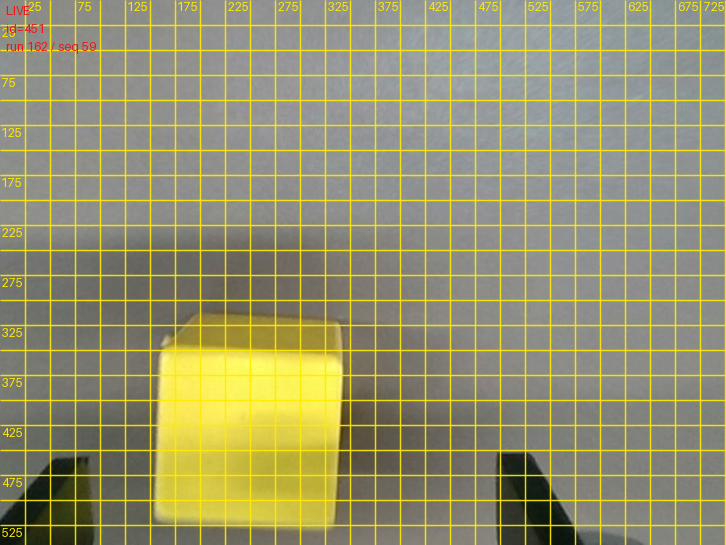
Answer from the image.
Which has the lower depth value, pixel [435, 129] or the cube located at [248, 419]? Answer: Pretty sure it's the cube located at [248, 419].
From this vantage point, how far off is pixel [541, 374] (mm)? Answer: It's about 235 millimetres away.
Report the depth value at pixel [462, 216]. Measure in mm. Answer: 227 millimetres.
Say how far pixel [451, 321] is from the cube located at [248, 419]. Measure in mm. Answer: I get 79 millimetres.
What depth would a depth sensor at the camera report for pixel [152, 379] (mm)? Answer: The depth is 235 millimetres.
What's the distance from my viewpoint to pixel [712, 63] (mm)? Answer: Looks like 220 millimetres.
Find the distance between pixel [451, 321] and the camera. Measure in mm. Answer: Roughly 232 millimetres.
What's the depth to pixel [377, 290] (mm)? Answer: Roughly 230 millimetres from the viewpoint.
